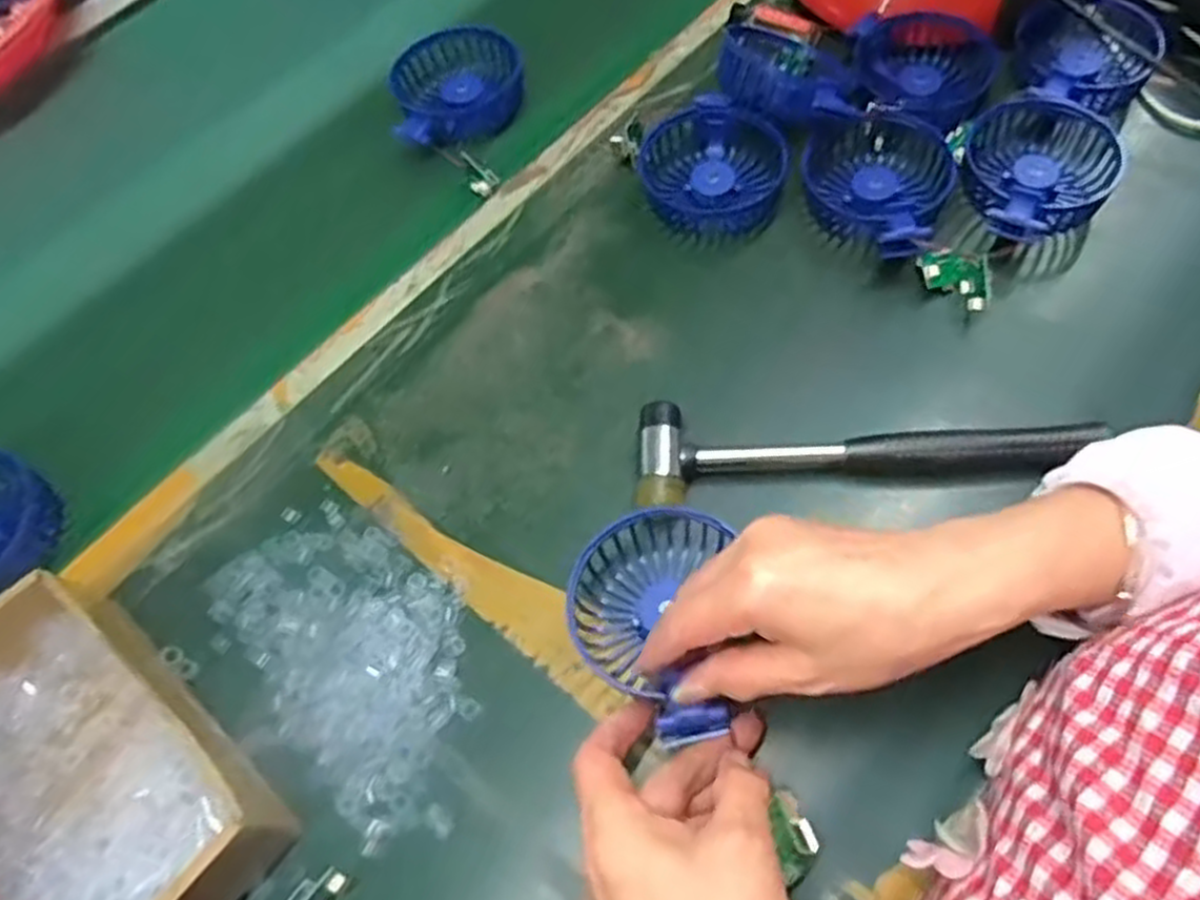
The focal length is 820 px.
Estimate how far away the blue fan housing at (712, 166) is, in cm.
52.2
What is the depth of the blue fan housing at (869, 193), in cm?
49.8
